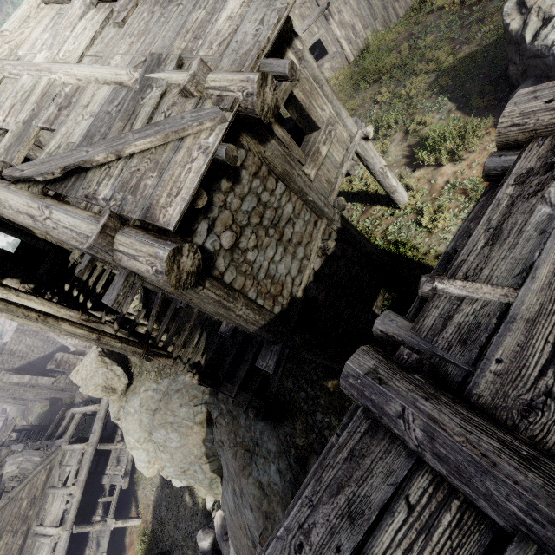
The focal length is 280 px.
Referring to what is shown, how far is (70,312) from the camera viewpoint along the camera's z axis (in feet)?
29.8

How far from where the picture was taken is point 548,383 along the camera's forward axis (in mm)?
1252

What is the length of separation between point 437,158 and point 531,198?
310 inches

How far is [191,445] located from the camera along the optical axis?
37.0 ft

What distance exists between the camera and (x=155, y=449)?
13.2 m

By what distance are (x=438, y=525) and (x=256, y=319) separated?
3.59 metres

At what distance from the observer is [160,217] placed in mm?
3395

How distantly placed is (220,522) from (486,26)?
72.0 ft

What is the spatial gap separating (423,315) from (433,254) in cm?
610

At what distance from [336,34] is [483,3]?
5.97m

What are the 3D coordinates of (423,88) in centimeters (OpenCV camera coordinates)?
(518, -669, 984)

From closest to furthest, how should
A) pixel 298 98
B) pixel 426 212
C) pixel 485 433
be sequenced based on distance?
pixel 485 433 < pixel 298 98 < pixel 426 212

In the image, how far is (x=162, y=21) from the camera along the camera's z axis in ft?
15.7

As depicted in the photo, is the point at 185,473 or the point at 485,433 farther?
the point at 185,473

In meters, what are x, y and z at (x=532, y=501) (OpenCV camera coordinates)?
(0.95, 0.84, 1.04)

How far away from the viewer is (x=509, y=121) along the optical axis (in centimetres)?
200

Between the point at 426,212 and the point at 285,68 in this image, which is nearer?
the point at 285,68

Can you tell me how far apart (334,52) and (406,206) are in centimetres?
1085

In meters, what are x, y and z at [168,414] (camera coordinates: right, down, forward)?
(-4.70, 5.93, 11.98)

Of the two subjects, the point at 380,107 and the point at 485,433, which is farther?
the point at 380,107

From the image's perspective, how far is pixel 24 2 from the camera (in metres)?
5.91

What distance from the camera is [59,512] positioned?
16.4 meters

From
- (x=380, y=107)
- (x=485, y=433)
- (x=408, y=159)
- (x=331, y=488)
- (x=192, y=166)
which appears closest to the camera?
(x=485, y=433)
